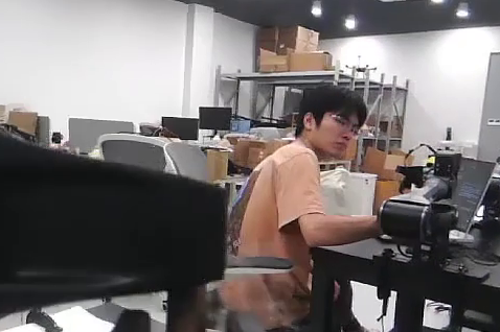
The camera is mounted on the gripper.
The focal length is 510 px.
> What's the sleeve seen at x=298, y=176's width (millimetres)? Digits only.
127
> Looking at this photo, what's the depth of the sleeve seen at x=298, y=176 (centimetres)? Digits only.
148.8
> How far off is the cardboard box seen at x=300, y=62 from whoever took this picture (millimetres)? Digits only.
5328
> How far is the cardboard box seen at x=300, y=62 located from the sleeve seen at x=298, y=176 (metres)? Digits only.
4.174
